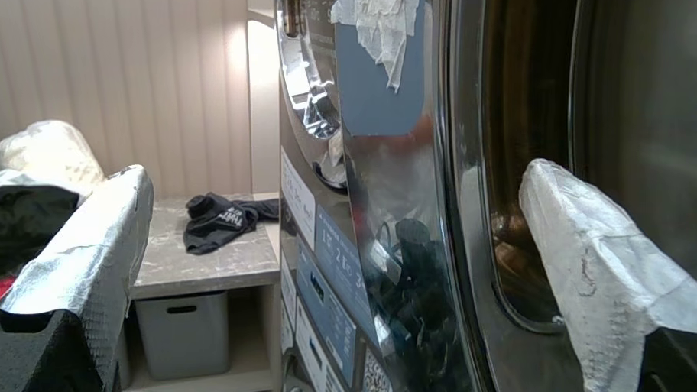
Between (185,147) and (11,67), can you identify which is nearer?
(11,67)

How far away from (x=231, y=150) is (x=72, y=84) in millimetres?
488

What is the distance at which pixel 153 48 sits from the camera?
4.407 feet

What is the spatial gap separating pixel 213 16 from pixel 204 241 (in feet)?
2.07

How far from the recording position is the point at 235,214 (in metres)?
1.33

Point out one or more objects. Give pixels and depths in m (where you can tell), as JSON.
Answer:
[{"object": "dark garment", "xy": [225, 218], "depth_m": 1.318}, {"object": "dryer door", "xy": [455, 173]}]

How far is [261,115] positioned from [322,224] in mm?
862

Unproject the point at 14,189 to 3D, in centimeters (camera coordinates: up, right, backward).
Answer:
(1.6, -77.1, -107.3)

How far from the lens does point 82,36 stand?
1.27m

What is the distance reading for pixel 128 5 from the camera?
1.28 meters

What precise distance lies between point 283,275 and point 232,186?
0.61 meters

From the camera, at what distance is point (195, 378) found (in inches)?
55.08

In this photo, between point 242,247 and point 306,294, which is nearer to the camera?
point 306,294

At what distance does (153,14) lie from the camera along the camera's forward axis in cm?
131.0

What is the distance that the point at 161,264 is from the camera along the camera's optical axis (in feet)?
3.99

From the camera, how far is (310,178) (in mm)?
743

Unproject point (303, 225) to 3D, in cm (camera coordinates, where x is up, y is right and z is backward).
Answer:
(-4.8, -7.5, -81.4)

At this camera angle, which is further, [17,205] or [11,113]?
[11,113]
